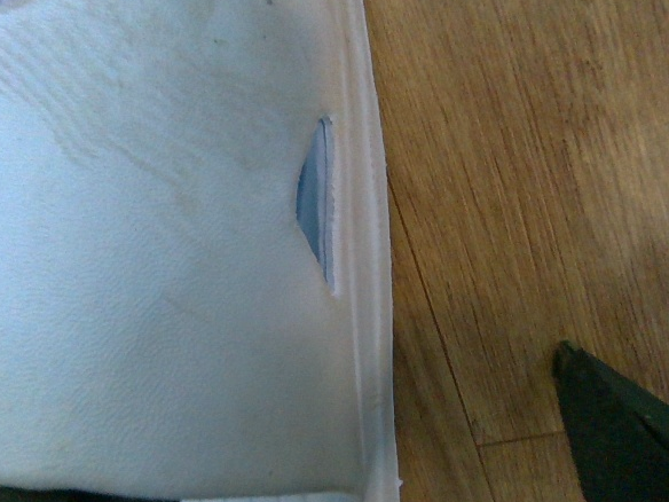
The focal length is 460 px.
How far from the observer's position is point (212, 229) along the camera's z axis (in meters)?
0.07

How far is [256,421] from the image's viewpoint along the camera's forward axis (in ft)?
0.22

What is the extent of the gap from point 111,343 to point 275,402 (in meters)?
0.03

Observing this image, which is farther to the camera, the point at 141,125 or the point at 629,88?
the point at 629,88

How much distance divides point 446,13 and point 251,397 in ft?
0.27

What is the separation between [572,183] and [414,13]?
48 millimetres

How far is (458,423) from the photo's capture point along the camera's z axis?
0.363ft

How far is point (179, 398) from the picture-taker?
63mm

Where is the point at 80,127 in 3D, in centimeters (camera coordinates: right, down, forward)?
(-3.5, -1.7, 6.3)

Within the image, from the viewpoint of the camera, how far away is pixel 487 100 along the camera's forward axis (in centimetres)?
9.4

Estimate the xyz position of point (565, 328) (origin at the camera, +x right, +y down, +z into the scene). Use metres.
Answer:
(0.051, 0.017, 0.101)

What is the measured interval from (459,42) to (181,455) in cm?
9.0

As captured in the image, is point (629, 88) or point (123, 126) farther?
point (629, 88)

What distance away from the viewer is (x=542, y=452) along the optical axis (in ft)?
0.35

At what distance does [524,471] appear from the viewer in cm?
11.0

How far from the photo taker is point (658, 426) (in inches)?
2.81

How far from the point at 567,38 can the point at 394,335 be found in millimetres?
72

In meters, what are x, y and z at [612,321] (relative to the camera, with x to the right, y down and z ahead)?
(0.061, 0.015, 0.098)

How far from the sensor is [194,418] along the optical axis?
6.3 cm

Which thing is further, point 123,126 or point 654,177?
point 654,177

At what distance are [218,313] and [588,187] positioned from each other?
3.07 inches
